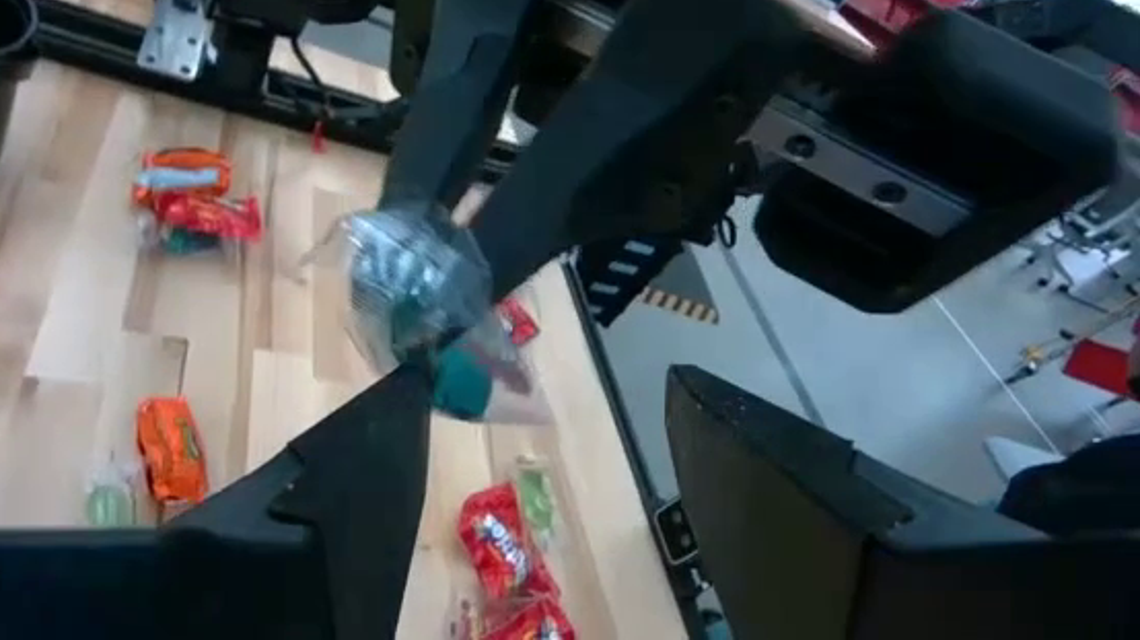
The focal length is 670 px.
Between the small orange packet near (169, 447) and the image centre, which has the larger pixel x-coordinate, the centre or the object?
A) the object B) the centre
B
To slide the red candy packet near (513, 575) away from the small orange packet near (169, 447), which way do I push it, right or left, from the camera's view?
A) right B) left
A
